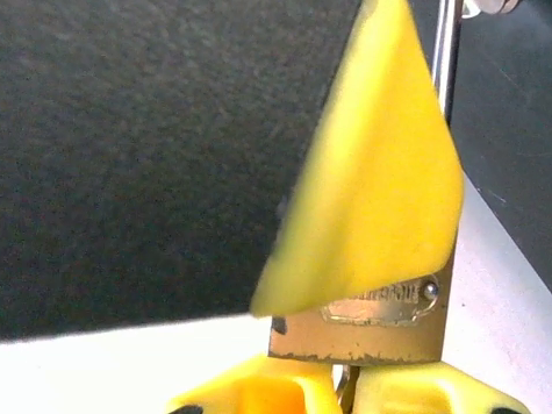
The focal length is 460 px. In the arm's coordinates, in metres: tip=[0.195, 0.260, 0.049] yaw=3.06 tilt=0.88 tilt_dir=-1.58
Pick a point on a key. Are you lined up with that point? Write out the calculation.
Key: at (343, 385)
Where the gripper would land if it went straight down: (346, 356)
Error right in the image: about 0.000 m
Error up in the image: about -0.006 m
Image right, in the arm's axes = (cos(yaw), sin(yaw)) = (cos(3.06), sin(3.06)) = (-0.997, 0.082)
Image up, in the arm's axes = (-sin(yaw), cos(yaw)) = (-0.082, -0.997)
Move = error right * image right + error up * image up = 0.000 * (-0.997, 0.082) + (-0.006) * (-0.082, -0.997) = (0.000, 0.006) m
Goal = tip + move = (0.195, 0.260) + (0.000, 0.006) = (0.195, 0.266) m
Length of the move = sqrt(0.000^2 + 0.006^2) = 0.006 m
Lined up (within 0.02 m)? 0.006 < 0.02, so yes
